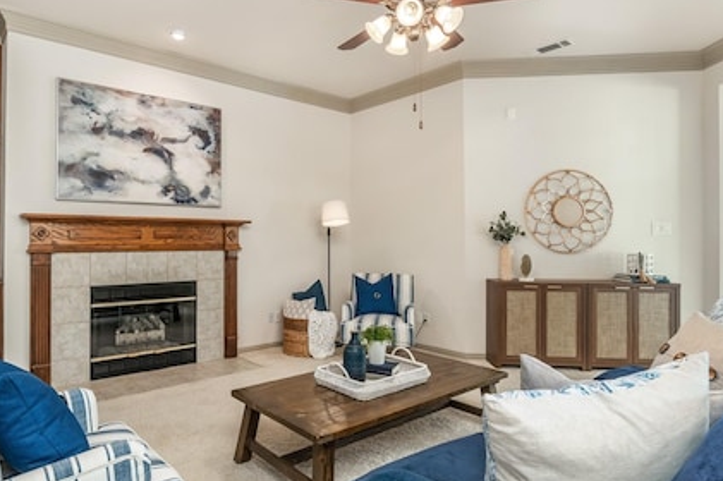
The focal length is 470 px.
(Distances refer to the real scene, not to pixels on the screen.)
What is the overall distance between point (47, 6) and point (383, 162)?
11.6 ft

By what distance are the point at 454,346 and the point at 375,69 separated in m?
2.93

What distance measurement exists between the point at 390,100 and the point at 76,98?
322 centimetres

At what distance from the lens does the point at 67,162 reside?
3.66m

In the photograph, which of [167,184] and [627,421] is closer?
[627,421]

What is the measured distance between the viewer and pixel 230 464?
7.78ft

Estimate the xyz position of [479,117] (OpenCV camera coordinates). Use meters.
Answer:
(1.13, -1.20, 4.75)

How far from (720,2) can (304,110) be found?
3695 millimetres

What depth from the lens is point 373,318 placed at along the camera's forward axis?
4.66 metres

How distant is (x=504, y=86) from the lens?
4761mm

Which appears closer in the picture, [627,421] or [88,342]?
[627,421]

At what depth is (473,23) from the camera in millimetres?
3877

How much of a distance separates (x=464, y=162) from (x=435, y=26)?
2.21 metres

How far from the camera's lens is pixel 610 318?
171 inches

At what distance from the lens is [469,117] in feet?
15.6

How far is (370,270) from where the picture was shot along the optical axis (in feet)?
18.4

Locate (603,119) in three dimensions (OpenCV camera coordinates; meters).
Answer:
(2.27, -1.15, 4.73)

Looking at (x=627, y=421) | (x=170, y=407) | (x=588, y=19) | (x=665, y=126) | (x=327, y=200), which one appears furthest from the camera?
(x=327, y=200)

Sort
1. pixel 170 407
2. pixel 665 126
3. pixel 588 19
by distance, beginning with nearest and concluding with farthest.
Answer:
pixel 170 407 < pixel 588 19 < pixel 665 126

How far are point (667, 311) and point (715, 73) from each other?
7.16ft

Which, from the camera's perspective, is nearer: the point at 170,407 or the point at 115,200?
the point at 170,407

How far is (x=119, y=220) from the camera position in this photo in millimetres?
3806

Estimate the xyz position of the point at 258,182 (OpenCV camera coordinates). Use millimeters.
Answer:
(-1145, -623, 4982)
